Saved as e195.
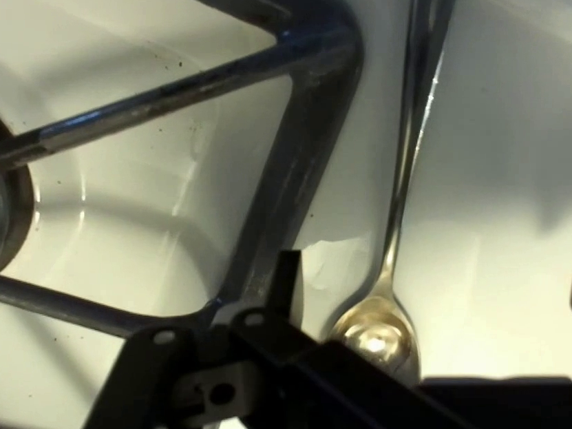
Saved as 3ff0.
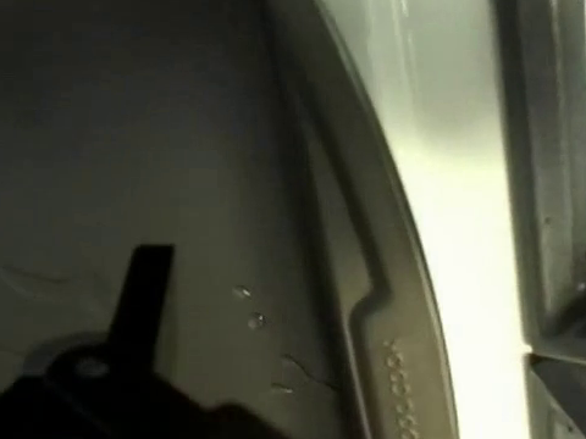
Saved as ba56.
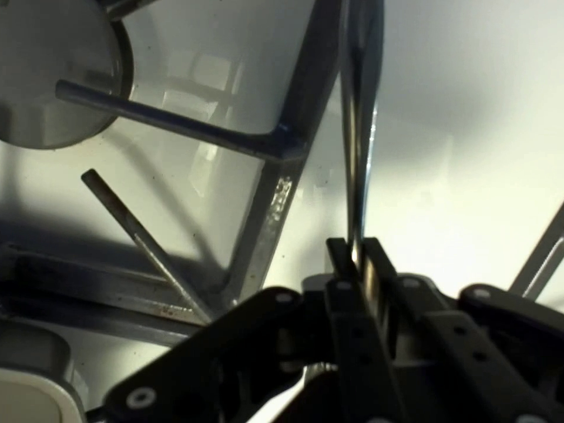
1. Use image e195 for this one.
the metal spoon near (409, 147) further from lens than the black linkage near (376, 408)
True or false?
true
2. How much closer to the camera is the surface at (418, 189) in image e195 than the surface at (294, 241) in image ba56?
5.1 cm
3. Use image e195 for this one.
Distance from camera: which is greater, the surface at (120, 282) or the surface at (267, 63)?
the surface at (120, 282)
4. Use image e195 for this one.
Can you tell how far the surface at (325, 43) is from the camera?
around 15.5 cm
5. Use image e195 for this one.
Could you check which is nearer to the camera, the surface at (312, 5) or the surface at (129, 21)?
the surface at (312, 5)
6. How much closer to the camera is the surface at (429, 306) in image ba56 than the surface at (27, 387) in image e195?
11.1 cm
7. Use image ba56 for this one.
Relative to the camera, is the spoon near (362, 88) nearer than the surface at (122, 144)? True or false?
true
